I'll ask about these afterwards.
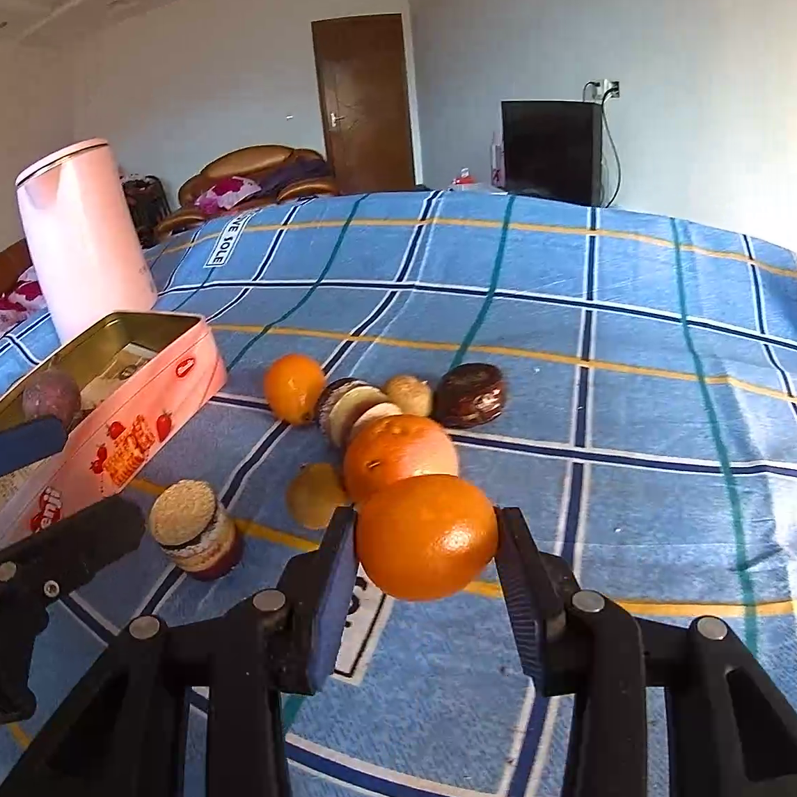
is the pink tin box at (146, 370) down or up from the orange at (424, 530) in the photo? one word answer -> up
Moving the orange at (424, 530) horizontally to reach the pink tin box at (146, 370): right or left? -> left
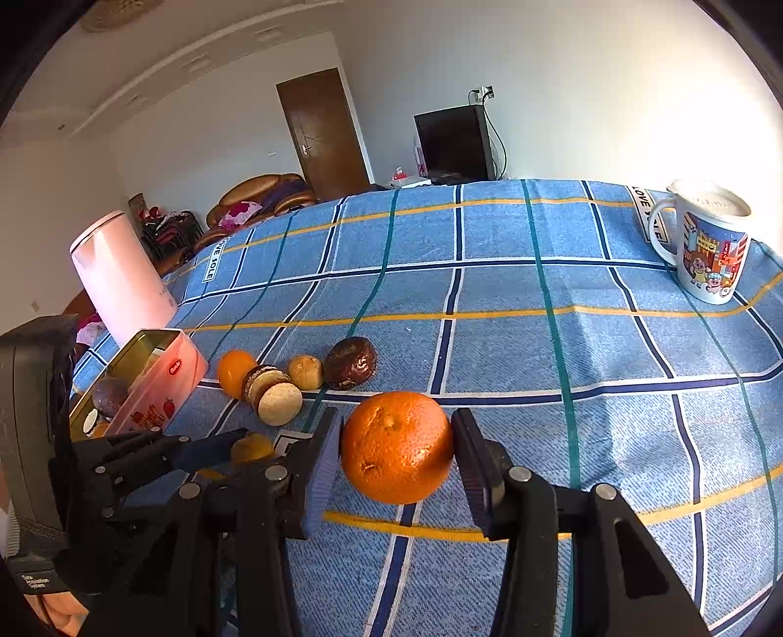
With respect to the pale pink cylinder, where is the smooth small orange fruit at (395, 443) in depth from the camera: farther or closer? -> closer
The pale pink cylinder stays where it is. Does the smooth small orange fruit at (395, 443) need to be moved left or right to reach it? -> left
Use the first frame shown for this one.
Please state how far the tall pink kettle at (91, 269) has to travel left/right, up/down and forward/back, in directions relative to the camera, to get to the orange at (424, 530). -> right: 13.5 inches, down: 6.8 inches and back: 8.8 inches
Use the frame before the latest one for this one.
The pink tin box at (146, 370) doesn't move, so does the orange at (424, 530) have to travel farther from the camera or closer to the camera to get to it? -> farther
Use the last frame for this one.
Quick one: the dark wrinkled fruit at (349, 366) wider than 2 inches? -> no
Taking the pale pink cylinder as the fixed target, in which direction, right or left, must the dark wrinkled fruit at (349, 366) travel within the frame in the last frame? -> left
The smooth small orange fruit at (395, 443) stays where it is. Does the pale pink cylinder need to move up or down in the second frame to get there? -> down
